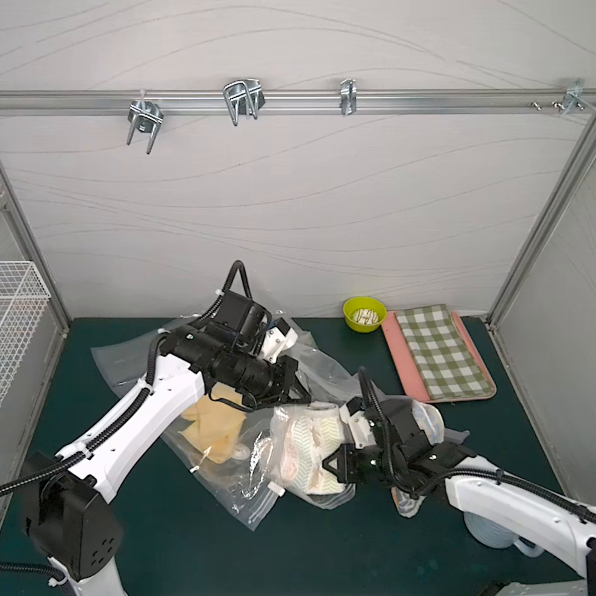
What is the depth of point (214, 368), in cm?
57.1
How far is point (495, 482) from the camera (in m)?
0.556
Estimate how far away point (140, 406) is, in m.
0.504
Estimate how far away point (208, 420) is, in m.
0.988
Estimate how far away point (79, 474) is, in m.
0.457
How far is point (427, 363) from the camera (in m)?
1.139
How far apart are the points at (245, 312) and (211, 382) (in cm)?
11.7
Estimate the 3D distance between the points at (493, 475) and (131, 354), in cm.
87.5
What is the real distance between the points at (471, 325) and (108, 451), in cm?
108.0
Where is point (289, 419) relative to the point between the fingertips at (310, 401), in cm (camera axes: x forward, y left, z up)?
-4.0, 3.7, -2.5
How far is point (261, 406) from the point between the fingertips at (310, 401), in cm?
9.2
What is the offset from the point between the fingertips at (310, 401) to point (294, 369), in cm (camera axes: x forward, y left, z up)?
-7.2, 3.1, 5.5
